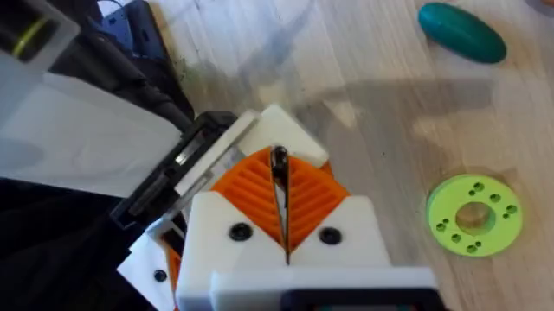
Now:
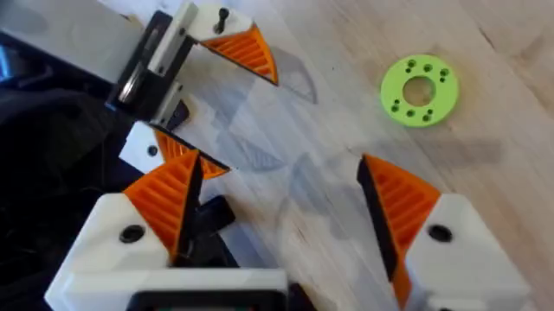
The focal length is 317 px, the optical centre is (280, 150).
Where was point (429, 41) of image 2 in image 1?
[506, 162]
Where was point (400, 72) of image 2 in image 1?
[462, 191]
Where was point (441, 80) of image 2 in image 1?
[505, 216]
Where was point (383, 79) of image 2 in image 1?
[437, 183]
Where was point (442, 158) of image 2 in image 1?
[470, 286]
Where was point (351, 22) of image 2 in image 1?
[423, 106]
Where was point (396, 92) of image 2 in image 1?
[448, 211]
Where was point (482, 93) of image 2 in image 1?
[541, 238]
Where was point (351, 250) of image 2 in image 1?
out of view
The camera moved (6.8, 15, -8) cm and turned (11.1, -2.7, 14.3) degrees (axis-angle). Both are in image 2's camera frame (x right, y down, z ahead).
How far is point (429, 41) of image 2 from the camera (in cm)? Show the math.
Same point in image 1: (506, 162)
Lens distortion: small
With the camera's turn undone = (506, 162) rotated by (-11.1, 2.7, -14.3) degrees = (535, 164)
Shift in y = 164 - 41 = 123 px
Pixels from centre = 164 - 150 = 14 px
Depth = (focal length * move down - pixels from centre * move ahead) / shift = (317 * 15 - 14 * (-8)) / 123 = (4755 - (-112)) / 123 = 4867 / 123 = 39.6 cm
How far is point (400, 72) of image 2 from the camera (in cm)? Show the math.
Same point in image 1: (462, 191)
Lens distortion: small
With the camera's turn undone = (462, 191) rotated by (-11.1, 2.7, -14.3) degrees = (501, 205)
Shift in y = 205 - 72 = 133 px
Pixels from centre = 205 - 150 = 55 px
Depth = (focal length * move down - pixels from centre * move ahead) / shift = (317 * 15 - 55 * (-8)) / 133 = (4755 - (-440)) / 133 = 5195 / 133 = 39.1 cm
